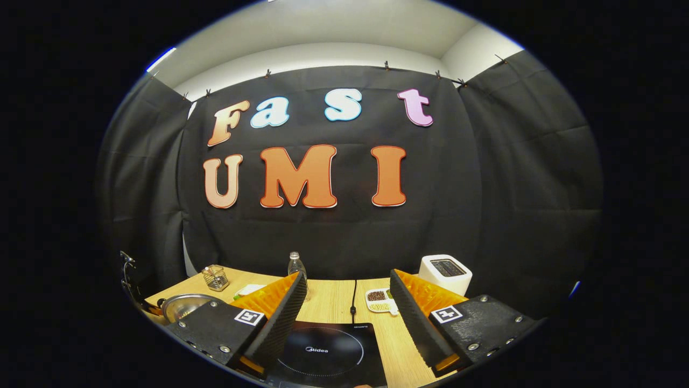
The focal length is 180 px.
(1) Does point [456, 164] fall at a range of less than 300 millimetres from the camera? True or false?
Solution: False
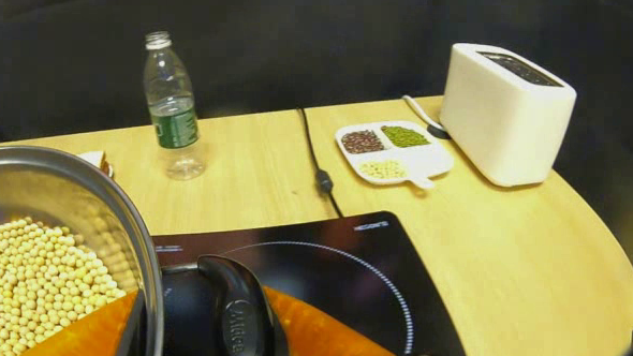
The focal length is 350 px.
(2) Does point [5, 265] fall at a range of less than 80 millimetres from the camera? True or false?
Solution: False
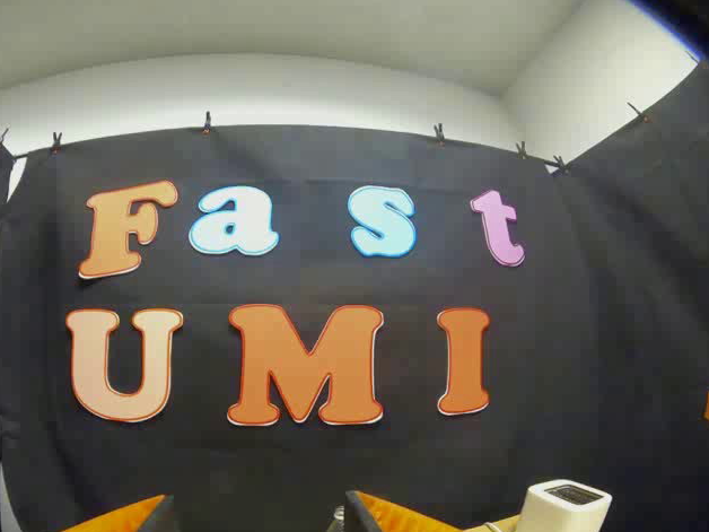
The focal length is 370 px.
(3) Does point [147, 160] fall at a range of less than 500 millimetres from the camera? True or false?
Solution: False
